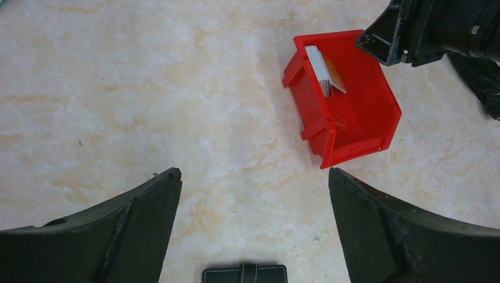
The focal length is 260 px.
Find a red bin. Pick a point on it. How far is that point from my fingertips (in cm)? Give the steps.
Where the fingertips would meet: pixel (254, 174), depth ≈ 14.9 cm
Red bin: pixel (351, 119), depth ≈ 41.9 cm
Forward = object depth - fingertip depth = 41.9 - 14.9 = 27.0 cm
Right of the fingertips ≈ 16.1 cm
Down from the fingertips ≈ -5.6 cm
Distance = √(forward² + right² + down²) = √(27.0² + 16.1² + (-5.6)²) = 31.9 cm
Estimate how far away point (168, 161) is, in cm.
33.5
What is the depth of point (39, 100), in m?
0.32
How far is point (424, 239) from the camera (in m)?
0.07
